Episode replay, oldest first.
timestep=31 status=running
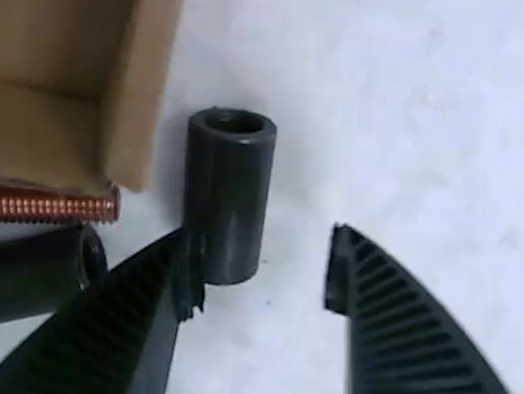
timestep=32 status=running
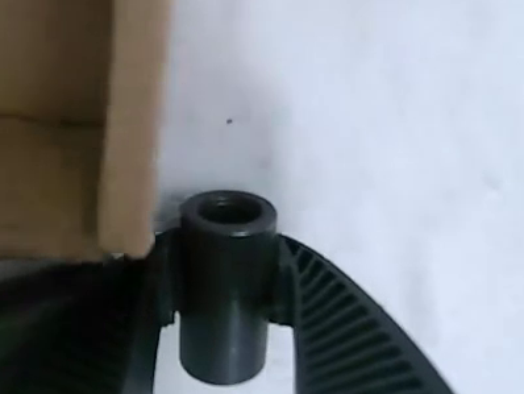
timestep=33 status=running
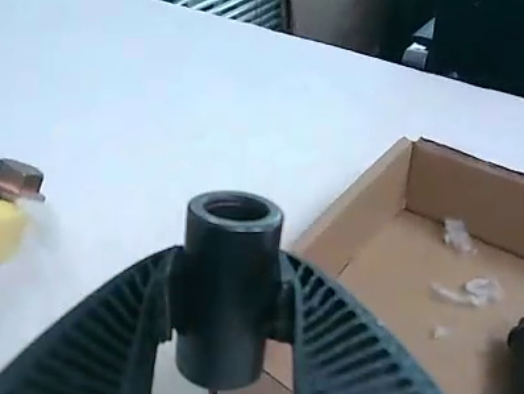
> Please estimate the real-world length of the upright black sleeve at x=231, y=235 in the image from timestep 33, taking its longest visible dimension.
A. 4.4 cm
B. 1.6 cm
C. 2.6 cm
A. 4.4 cm
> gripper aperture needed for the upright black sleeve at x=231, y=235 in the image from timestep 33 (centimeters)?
2.0 cm
